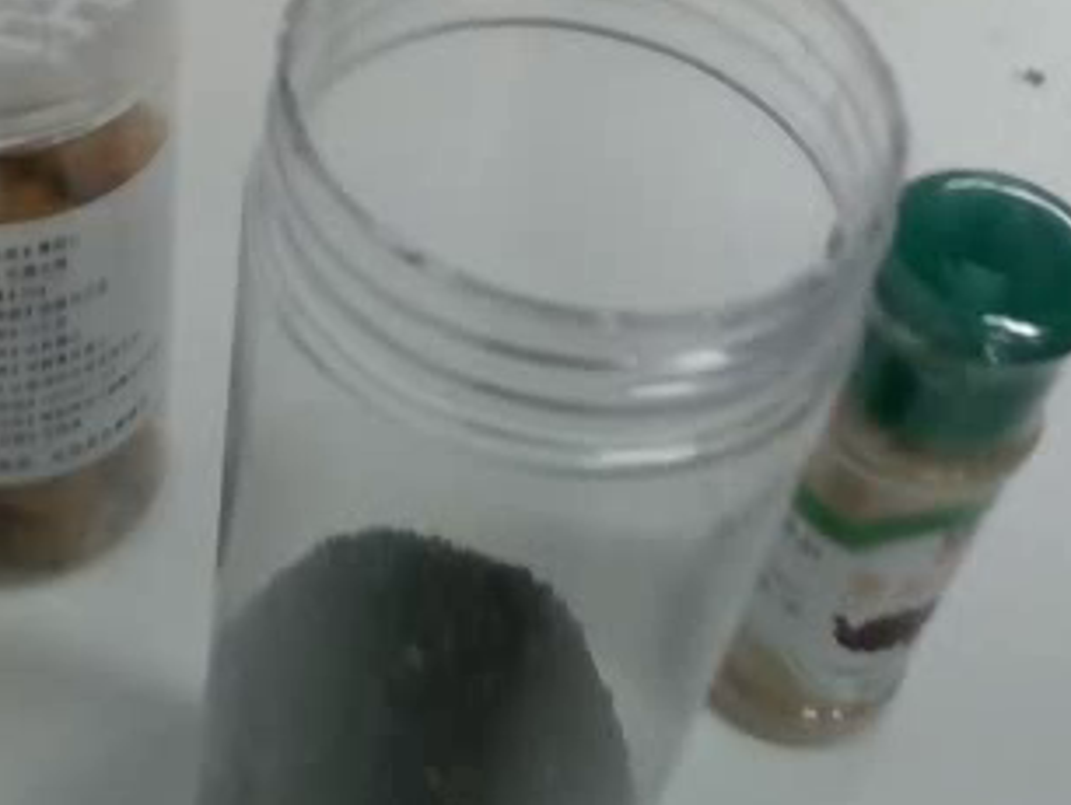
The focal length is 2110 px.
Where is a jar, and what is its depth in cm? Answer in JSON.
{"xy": [582, 155], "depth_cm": 21.5}
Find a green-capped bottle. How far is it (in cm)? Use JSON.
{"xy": [995, 285], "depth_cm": 30.5}
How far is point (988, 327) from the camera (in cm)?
30.1
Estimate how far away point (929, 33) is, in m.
0.493
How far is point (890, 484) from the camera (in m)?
0.324
